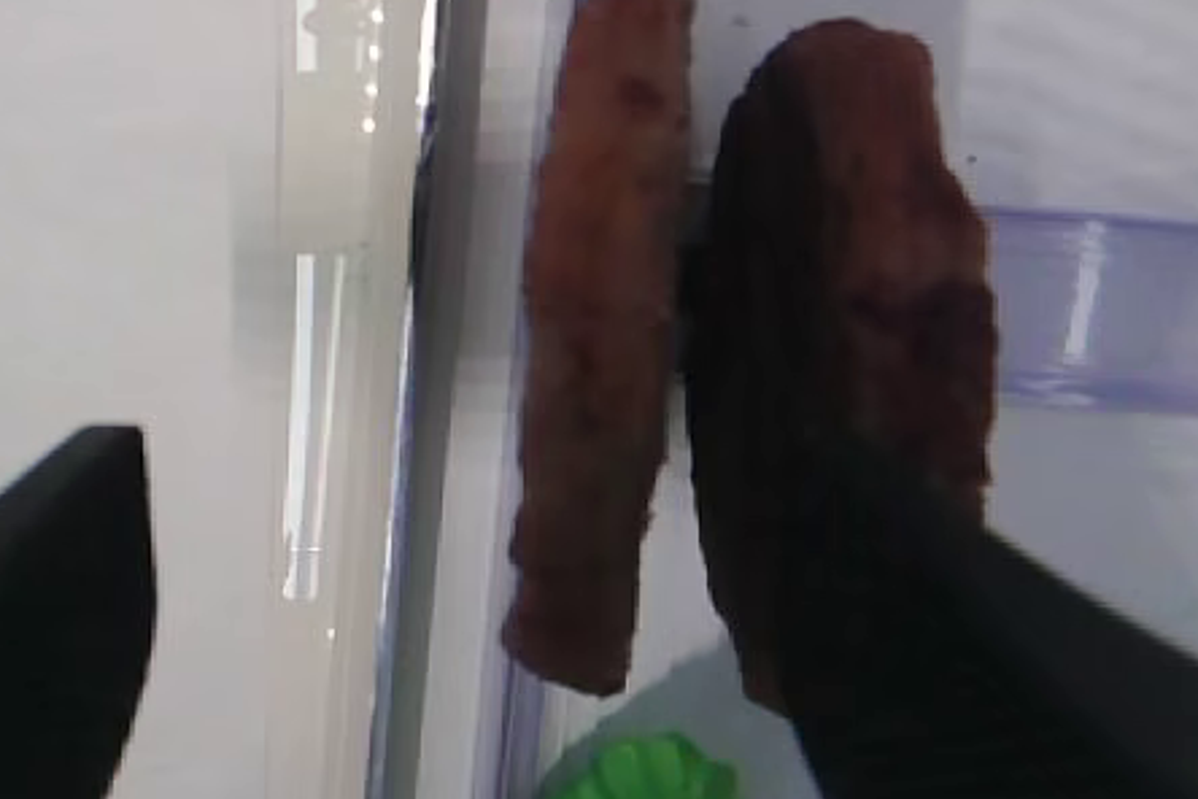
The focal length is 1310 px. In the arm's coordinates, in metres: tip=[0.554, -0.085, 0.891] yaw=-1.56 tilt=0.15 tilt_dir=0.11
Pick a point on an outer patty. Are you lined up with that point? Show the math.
Outer patty: at (853, 311)
Going straight down, the gripper lands at: (467, 240)
Gap right in the picture ≈ 0.041 m
Gap up in the picture ≈ 0.015 m (measured in the arm's xy plane; from this camera angle, the point appears below the landing spot)
Picture right, in the arm's axes = (cos(yaw), sin(yaw)) = (cos(-1.56), sin(-1.56)) = (0.011, -1.000)
Picture up, in the arm's axes = (-sin(yaw), cos(yaw)) = (1.000, 0.011)
Move = gap right × picture right + gap up × picture up = 0.041 × (0.011, -1.000) + 0.015 × (1.000, 0.011) = (0.015, -0.041) m
Target = tip + move = (0.554, -0.085) + (0.015, -0.041) = (0.569, -0.126) m
Distance to move = √(0.015² + (-0.041)²) = 0.044 m
Lined up (within 0.02 m)? 0.044 ≥ 0.02, so no
